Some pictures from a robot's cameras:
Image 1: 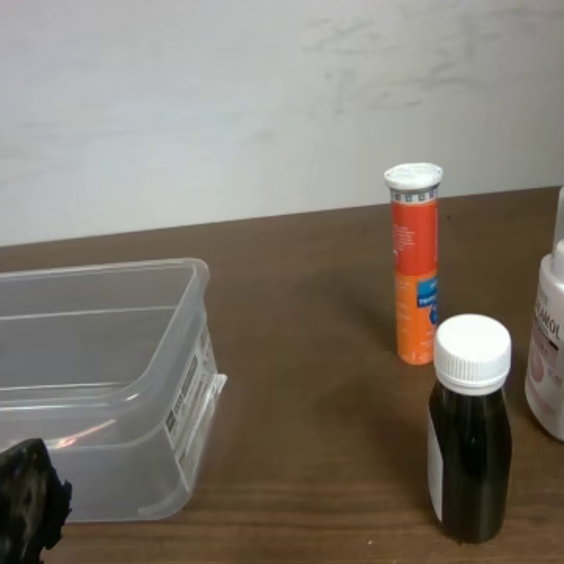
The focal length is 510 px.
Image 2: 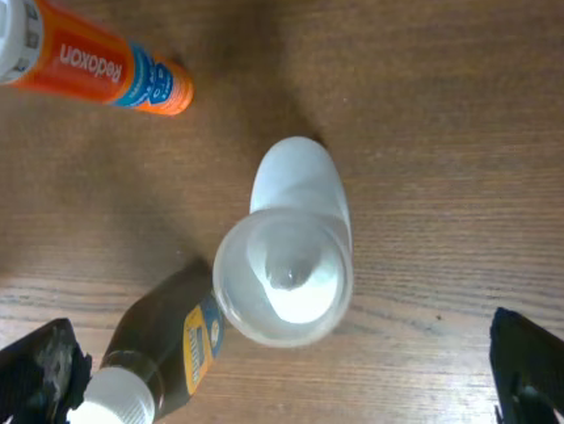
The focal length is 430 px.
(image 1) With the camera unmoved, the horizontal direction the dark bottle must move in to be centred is left.
